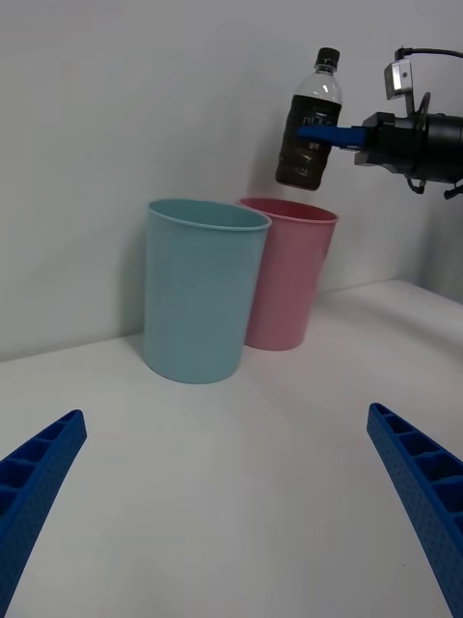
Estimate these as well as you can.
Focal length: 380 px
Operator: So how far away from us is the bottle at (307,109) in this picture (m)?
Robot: 0.488 metres
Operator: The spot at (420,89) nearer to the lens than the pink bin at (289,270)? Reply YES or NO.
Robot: NO
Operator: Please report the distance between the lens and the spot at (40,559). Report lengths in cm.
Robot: 26.7 centimetres
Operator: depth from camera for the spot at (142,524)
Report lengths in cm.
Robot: 30.3 centimetres
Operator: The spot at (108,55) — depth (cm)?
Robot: 44.7 centimetres
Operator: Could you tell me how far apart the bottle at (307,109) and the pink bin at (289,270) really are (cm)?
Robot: 21.1 centimetres
